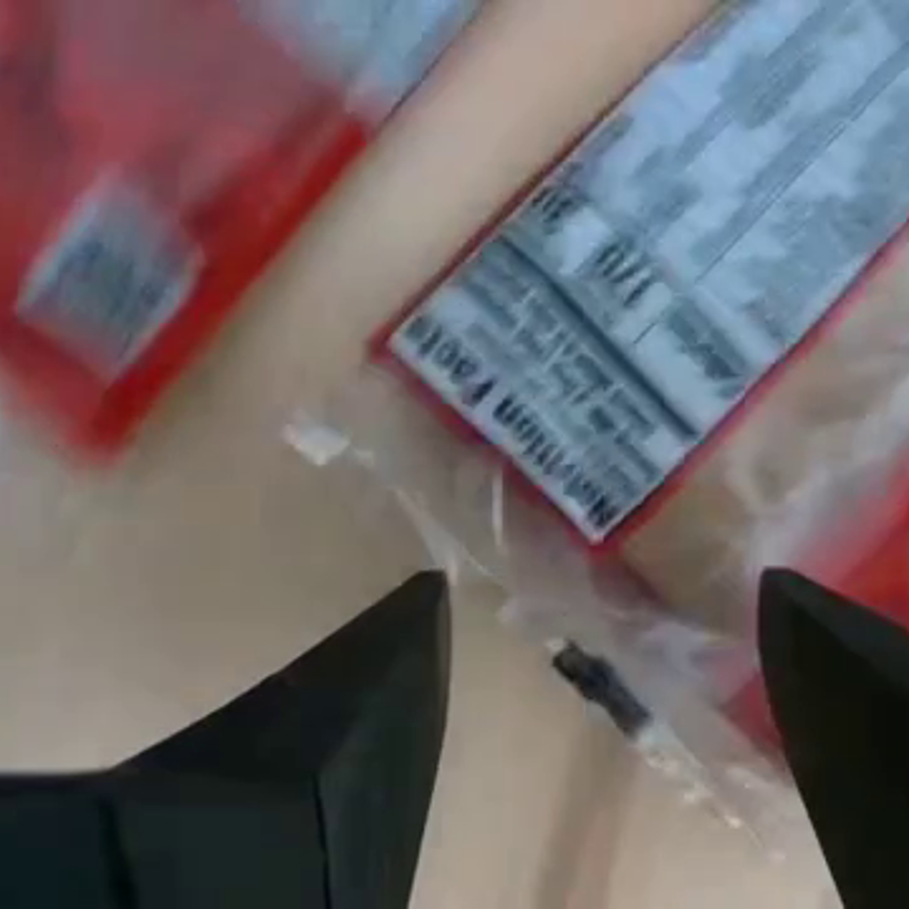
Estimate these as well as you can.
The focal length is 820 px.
### In the gripper's own frame, where vertically is the barcode at pixel (119, 266) compared with the gripper's line of pointing?
[A] down by 45 mm
[B] up by 45 mm
B

### Give me the range from the camera to the barcode at pixel (119, 266).
[A] 87 mm
[B] 47 mm
A

### In order to align with the barcode at pixel (119, 266), should the arm translate left or right?
[A] right
[B] left
B

